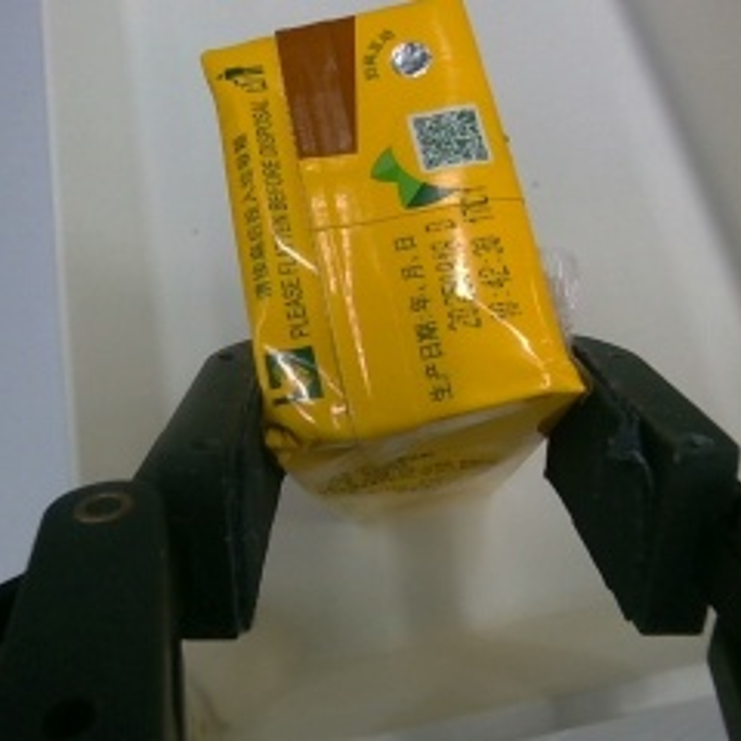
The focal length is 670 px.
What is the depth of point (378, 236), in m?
0.076
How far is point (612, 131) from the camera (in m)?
0.212
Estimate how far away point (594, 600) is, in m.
0.169
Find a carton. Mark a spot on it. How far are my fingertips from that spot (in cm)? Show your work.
Where the fingertips would meet: at (431, 409), depth ≈ 11.2 cm
Carton: at (390, 260), depth ≈ 7.5 cm
Forward = object depth − fingertip depth = 7.5 − 11.2 = -3.7 cm
Right of the fingertips ≈ -0.7 cm
Down from the fingertips ≈ -1.9 cm
Distance = √(forward² + right² + down²) = √((-3.7)² + (-0.7)² + (-1.9)²) = 4.2 cm
